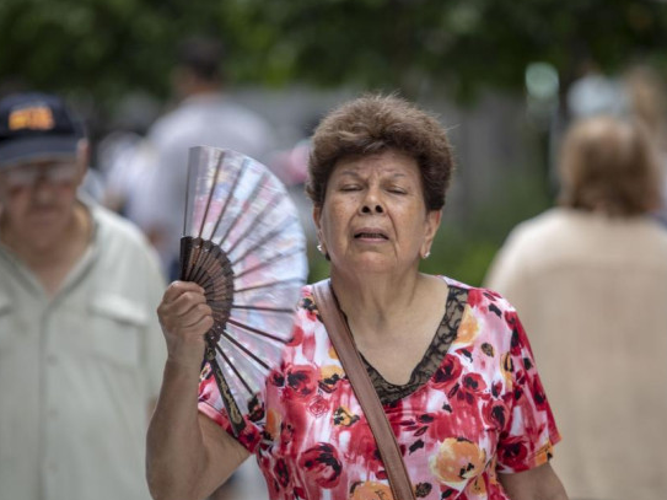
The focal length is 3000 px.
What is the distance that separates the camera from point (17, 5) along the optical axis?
2418 cm

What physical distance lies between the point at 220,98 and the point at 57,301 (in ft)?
26.3

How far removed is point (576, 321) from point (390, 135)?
219 inches

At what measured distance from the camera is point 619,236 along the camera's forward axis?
1125 centimetres

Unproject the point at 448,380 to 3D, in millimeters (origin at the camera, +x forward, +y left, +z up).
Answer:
(5737, -221, -249)

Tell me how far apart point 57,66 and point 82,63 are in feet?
1.36

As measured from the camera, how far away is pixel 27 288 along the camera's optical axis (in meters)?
8.76

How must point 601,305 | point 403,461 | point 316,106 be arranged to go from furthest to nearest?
point 316,106
point 601,305
point 403,461

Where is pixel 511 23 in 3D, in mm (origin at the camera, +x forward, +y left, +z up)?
(18776, -1115, 1415)

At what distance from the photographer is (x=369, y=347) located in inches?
229

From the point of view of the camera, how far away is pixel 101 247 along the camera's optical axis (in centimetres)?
907

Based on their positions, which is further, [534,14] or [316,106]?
[316,106]

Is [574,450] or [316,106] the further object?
[316,106]

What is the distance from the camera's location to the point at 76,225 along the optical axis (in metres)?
9.06

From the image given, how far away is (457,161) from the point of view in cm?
625

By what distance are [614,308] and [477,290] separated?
5263mm

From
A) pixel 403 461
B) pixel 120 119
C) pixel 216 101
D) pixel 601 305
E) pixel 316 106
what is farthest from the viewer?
pixel 316 106

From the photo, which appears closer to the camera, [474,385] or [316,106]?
[474,385]

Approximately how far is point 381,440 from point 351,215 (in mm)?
459

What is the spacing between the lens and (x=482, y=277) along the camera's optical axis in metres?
16.6

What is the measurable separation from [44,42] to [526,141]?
7.77 meters

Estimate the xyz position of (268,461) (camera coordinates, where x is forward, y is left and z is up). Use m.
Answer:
(5.75, 0.12, -0.40)

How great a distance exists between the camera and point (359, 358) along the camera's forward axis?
5.72m
